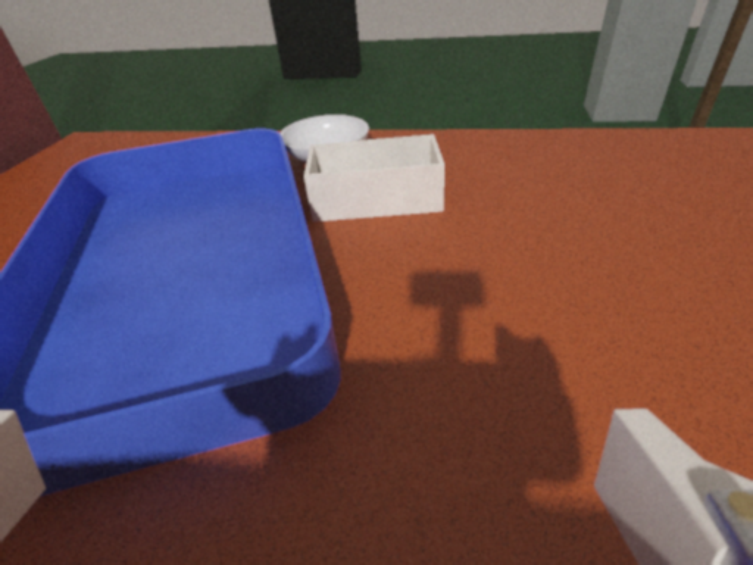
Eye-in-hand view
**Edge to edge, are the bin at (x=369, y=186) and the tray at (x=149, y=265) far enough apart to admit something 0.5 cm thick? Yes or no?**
Yes

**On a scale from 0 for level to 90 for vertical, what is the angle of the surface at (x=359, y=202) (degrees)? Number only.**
90

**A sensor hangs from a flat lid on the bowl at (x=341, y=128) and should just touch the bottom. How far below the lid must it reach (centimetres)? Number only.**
2.8

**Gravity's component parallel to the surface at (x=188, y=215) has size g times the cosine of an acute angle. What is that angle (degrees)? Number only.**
90

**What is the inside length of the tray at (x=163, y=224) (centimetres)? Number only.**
33.3

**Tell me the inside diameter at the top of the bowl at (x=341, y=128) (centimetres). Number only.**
9.2

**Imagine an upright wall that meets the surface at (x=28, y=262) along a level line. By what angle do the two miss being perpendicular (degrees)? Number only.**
90

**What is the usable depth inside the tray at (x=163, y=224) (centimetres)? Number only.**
4.2

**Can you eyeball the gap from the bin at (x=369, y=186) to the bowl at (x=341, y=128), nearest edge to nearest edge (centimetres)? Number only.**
2.0

